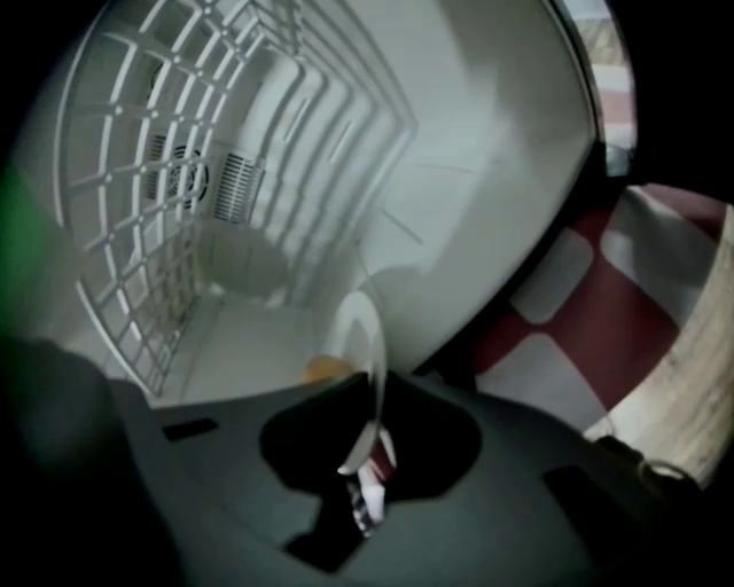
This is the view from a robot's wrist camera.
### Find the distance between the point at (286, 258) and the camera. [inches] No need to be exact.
~10 in.

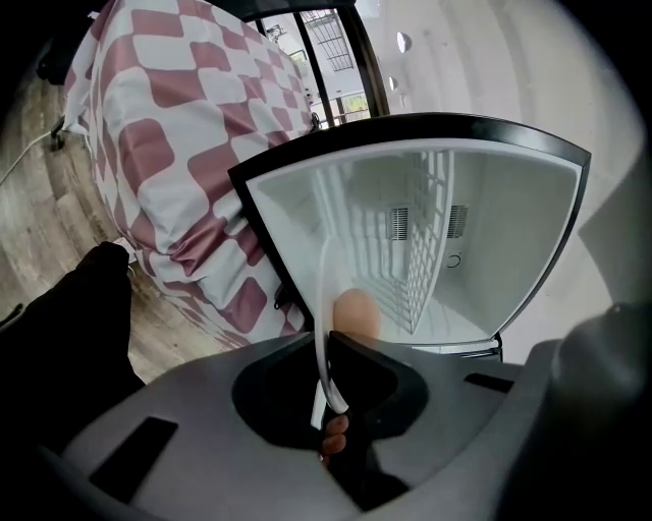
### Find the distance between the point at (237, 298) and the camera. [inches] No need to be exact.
~8 in.

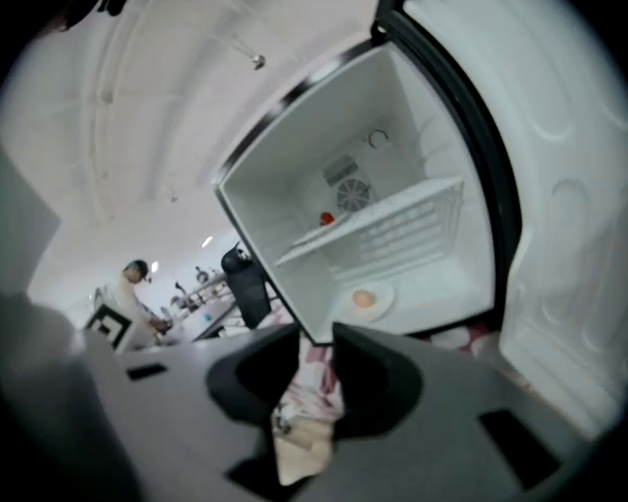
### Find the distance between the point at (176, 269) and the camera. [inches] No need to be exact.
~132 in.

